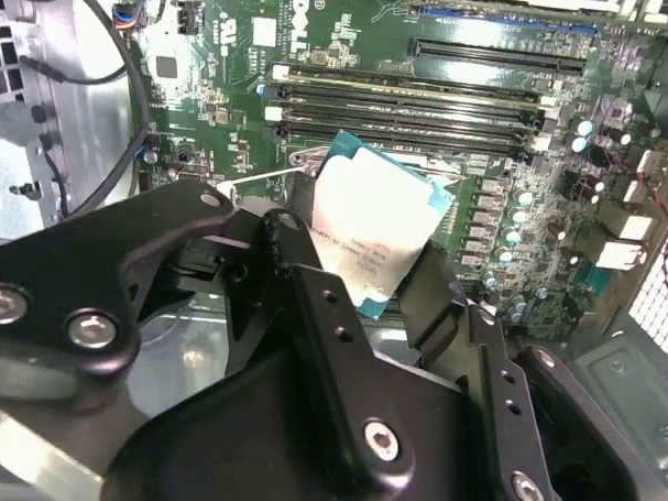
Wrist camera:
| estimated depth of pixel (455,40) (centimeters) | 22.9 |
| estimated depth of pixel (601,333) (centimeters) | 28.7 |
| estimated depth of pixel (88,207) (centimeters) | 21.4 |
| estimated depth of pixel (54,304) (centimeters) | 6.1 |
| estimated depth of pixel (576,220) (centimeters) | 27.9 |
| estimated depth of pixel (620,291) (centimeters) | 27.5 |
